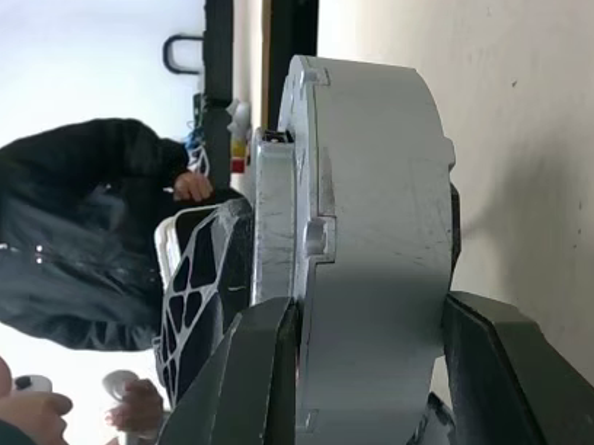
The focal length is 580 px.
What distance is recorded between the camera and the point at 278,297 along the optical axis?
0.10 meters

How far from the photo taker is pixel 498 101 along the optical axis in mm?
221

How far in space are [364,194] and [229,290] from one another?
4.8cm

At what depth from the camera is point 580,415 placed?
2.56 inches

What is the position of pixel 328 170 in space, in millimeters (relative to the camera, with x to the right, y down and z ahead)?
(5, -8, 96)

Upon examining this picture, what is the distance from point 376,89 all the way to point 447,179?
0.02 metres

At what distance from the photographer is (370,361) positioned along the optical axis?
9.9 centimetres

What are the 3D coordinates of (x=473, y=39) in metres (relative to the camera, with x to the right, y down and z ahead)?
(0.074, -0.076, 0.244)

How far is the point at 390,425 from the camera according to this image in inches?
4.27

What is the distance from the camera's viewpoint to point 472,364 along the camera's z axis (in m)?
0.08

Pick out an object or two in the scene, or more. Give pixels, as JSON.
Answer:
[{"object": "person", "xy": [48, 253]}]

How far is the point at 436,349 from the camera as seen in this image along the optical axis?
99 millimetres

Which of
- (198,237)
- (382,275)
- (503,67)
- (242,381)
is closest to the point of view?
(242,381)

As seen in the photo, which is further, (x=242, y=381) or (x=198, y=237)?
(x=198, y=237)

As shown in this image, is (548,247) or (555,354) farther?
(548,247)

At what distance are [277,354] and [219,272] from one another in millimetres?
58

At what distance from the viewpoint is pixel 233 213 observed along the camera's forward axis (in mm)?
132

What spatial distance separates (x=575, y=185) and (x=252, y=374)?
138mm
